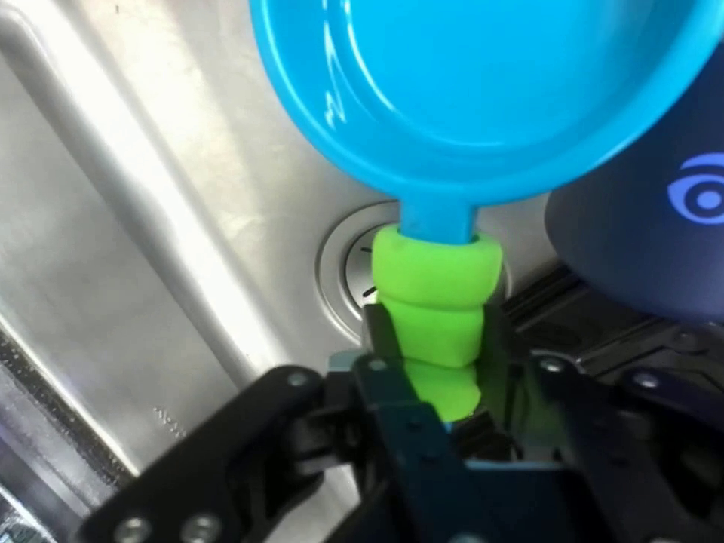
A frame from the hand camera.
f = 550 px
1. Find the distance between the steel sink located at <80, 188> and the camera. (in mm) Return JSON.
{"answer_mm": 306}
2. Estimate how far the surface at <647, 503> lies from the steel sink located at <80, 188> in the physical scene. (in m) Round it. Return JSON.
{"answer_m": 0.31}
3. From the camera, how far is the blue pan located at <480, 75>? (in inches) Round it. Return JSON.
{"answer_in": 7}
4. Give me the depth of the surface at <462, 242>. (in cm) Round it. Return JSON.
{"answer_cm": 16}
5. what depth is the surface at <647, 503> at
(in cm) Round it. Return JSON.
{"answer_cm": 8}
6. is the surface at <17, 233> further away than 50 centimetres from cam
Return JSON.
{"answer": false}
